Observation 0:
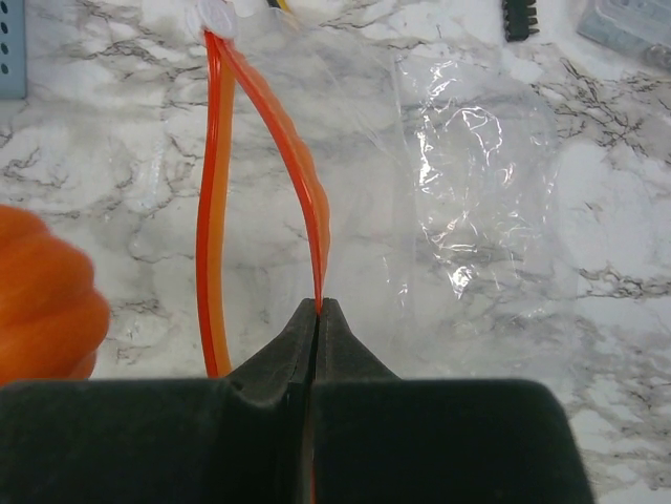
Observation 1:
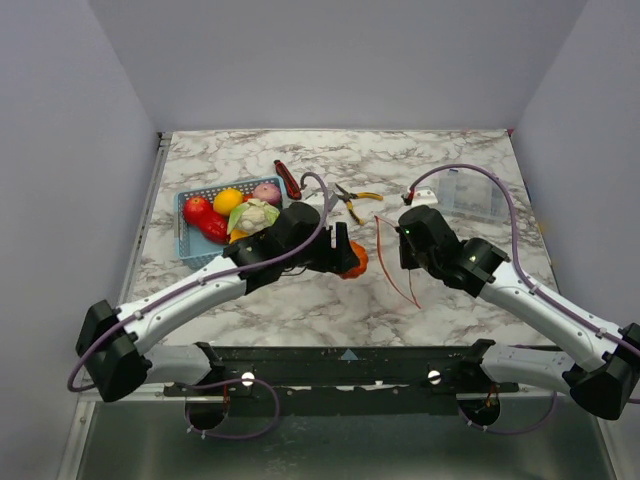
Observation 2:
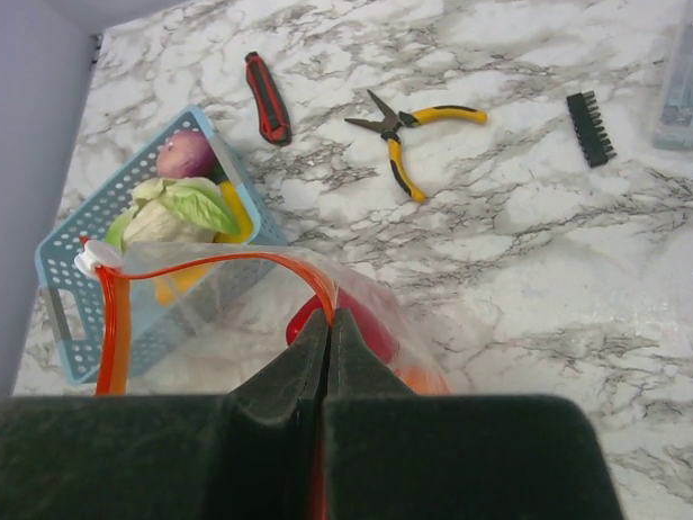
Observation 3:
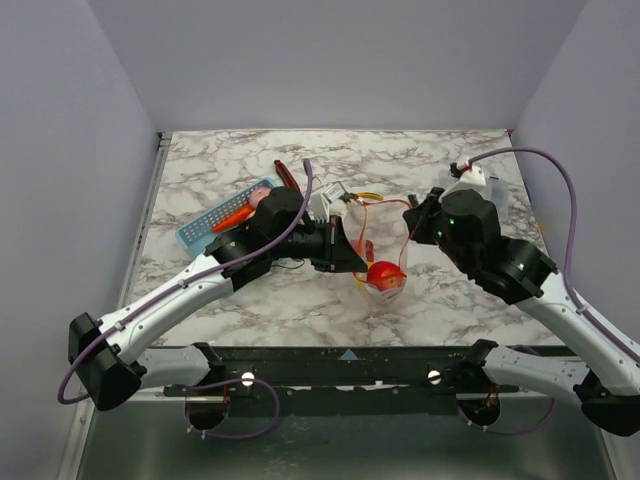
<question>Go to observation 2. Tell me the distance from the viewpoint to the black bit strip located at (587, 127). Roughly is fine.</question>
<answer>41 cm</answer>
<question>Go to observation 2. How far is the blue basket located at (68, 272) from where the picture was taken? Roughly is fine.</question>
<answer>58 cm</answer>
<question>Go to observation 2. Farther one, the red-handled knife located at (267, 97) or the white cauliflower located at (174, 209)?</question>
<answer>the red-handled knife</answer>
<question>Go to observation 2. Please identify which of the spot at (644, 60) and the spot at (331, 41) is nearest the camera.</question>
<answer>the spot at (644, 60)</answer>
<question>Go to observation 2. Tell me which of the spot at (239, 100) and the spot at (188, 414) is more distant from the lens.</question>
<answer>the spot at (239, 100)</answer>
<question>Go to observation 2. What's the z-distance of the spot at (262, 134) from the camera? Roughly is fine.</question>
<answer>56 cm</answer>
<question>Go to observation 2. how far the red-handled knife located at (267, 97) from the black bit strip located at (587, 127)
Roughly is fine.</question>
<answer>37 cm</answer>
